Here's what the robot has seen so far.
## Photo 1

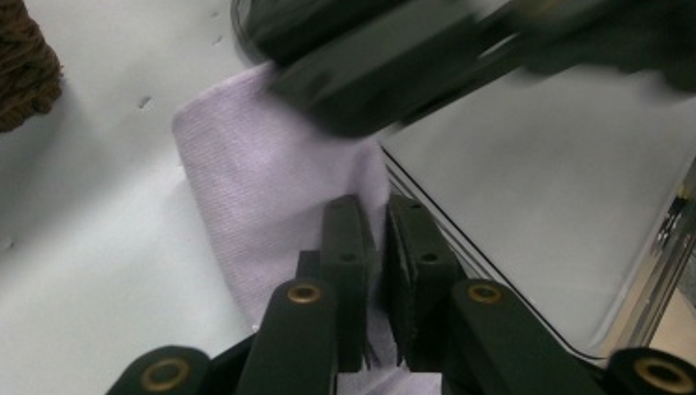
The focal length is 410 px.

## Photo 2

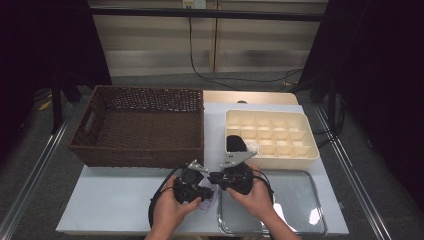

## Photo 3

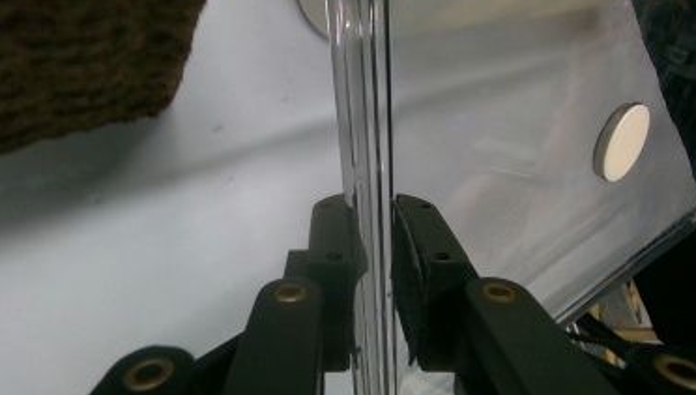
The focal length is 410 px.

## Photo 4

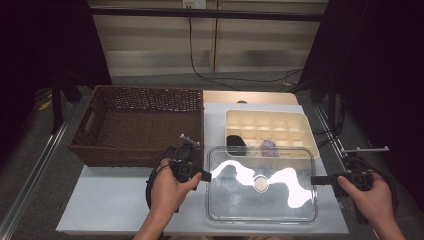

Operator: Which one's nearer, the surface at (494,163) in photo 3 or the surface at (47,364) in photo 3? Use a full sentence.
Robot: Of the surface at (494,163) in photo 3 and the surface at (47,364) in photo 3, the camera is closer to the surface at (47,364) in photo 3.
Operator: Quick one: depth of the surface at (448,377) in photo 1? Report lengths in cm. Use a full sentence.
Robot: The surface at (448,377) in photo 1 lies at roughly 6.4 cm from the camera.
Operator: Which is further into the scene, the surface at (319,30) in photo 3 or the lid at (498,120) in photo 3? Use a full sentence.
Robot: Between the lid at (498,120) in photo 3 and the surface at (319,30) in photo 3, the one that lies farther from the camera is the lid at (498,120) in photo 3.
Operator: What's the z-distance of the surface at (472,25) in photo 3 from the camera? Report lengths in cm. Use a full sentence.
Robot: The distance from the camera to the surface at (472,25) in photo 3 is 23.5 cm.
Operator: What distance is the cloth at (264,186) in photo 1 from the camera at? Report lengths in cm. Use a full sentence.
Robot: The camera is separated from the cloth at (264,186) in photo 1 by 8.7 cm.
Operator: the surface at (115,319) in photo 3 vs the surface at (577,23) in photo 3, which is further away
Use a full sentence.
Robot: Between the surface at (577,23) in photo 3 and the surface at (115,319) in photo 3, the one that lies farther from the camera is the surface at (577,23) in photo 3.
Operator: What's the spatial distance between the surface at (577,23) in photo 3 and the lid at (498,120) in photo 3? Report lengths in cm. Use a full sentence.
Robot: The surface at (577,23) in photo 3 and the lid at (498,120) in photo 3 are 10.5 cm apart.
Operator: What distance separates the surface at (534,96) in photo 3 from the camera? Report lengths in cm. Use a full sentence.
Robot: The camera is separated from the surface at (534,96) in photo 3 by 26.8 cm.
